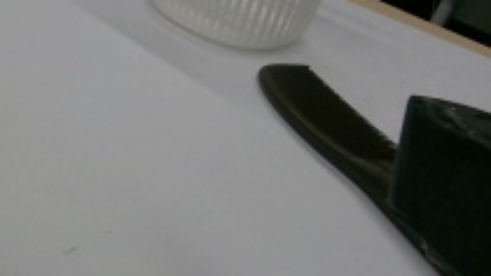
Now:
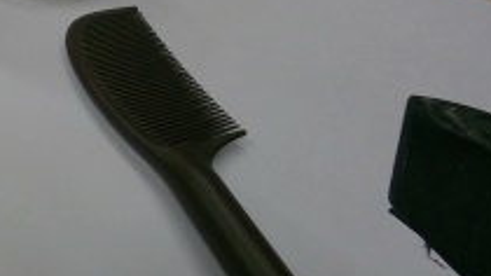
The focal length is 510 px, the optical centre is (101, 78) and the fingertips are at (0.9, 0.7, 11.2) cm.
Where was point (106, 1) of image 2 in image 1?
[281, 58]
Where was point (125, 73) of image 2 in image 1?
[315, 108]
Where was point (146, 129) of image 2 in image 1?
[342, 147]
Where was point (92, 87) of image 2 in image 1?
[293, 114]
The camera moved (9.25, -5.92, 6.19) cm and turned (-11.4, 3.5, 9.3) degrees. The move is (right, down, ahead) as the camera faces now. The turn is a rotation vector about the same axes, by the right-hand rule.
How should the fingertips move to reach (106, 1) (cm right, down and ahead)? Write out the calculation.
Match in image 1: (281, 58)
Lens distortion: small
With the camera's turn undone = (281, 58) rotated by (11.4, -3.5, -9.3) degrees = (238, -71)
Parallax in x = 238 - 106 = 132 px
Pixels from centre = 238 - 101 = 137 px
Depth = (focal length × move right - pixels from centre × move ahead) / parallax = (510 × 9.25 - 137 × 6.19) / 132 = (4717.5 - 848.03) / 132 = 3869.47 / 132 = 29.3 cm
Right of the camera = (x - centre x) × depth / focal length = (106 - 101) × 29.3 / 510 = 0.3 cm
Down from the camera = (y - centre y) × depth / focal length = (1 - 78) × 29.3 / 510 = -4.4 cm
Offset = (right, down, depth) - fingertips = (0.3, -4.4, 29.3) - (0.9, 0.7, 11.2) = (-0.6, -5.1, 18.1) cm
Is that point where the fingertips would close? no
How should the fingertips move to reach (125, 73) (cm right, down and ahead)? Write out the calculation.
Match in image 1: (315, 108)
Lens distortion: small
With the camera's turn undone = (315, 108) rotated by (11.4, -3.5, -9.3) degrees = (276, -25)
Parallax in x = 276 - 125 = 151 px
Pixels from centre = 276 - 101 = 175 px
Depth = (focal length × move right - pixels from centre × move ahead) / parallax = (510 × 9.25 - 175 × 6.19) / 151 = (4717.5 - 1083.25) / 151 = 3634.25 / 151 = 24.1 cm
Right of the camera = (x - centre x) × depth / focal length = (125 - 101) × 24.1 / 510 = 1.1 cm
Down from the camera = (y - centre y) × depth / focal length = (73 - 78) × 24.1 / 510 = -0.2 cm
Offset = (right, down, depth) - fingertips = (1.1, -0.2, 24.1) - (0.9, 0.7, 11.2) = (0.2, -0.9, 12.9) cm
Is that point where the fingertips would close? no
